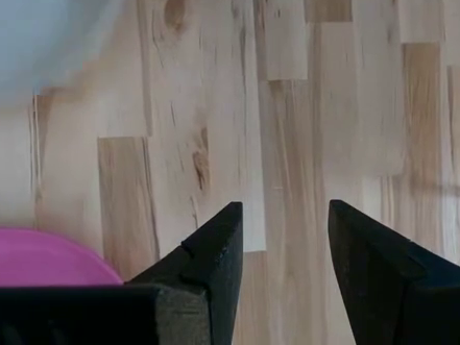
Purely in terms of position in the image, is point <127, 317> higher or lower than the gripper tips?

Lower.

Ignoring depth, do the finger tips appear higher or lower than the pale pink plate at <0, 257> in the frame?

Higher.

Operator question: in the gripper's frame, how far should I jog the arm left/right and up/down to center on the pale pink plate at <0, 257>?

Left 20.1 cm and down 10.1 cm.

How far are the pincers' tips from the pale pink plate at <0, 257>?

25.1 cm.

